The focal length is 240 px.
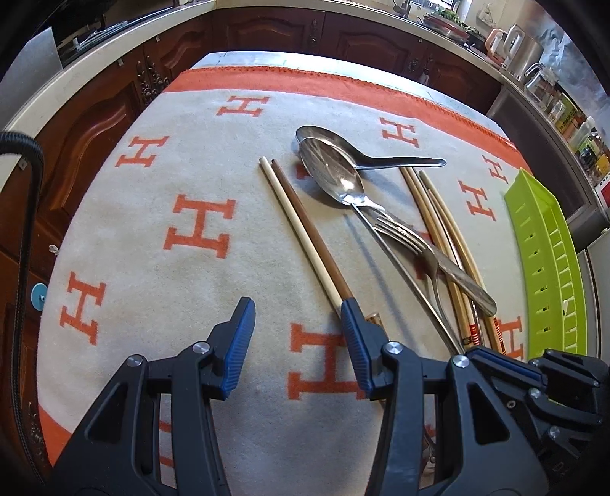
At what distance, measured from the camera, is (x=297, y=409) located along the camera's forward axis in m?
0.104

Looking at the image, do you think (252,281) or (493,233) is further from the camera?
(493,233)

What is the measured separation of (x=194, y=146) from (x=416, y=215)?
0.202 meters

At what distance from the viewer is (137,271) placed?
0.420 ft

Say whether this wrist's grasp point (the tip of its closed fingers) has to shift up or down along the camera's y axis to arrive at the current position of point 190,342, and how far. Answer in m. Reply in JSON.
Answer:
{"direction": "down", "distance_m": 0.024}

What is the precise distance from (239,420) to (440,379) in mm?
103

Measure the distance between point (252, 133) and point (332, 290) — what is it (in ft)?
0.507

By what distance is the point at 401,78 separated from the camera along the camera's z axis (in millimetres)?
346

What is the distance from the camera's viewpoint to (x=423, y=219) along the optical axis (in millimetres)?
174

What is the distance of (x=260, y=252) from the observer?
0.145 meters

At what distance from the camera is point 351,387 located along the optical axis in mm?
112

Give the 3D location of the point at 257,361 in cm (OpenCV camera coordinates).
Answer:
(-2.3, 6.7, 11.5)

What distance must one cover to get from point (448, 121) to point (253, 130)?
299 millimetres

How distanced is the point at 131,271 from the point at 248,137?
14.7 centimetres

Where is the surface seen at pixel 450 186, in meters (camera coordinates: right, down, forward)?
(0.155, -0.054, 0.200)

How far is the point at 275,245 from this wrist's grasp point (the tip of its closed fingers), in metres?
0.039

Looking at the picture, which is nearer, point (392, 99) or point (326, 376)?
point (326, 376)

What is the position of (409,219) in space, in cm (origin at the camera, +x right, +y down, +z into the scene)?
(8.8, -1.6, 17.2)

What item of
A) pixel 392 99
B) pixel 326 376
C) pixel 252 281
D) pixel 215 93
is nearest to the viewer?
pixel 326 376

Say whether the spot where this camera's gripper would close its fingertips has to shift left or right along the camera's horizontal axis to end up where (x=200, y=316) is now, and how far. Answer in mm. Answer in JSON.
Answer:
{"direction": "left", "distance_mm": 57}

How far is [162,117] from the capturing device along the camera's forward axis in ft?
0.669

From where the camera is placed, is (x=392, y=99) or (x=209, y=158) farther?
(x=392, y=99)

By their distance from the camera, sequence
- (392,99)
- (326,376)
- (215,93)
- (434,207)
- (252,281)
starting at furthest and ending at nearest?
(392,99), (215,93), (434,207), (252,281), (326,376)

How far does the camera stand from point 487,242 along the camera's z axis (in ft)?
0.570

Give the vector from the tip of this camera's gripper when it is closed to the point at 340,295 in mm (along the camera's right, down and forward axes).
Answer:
(25, -1, 6)

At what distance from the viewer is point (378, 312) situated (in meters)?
0.135

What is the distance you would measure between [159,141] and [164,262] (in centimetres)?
13.1
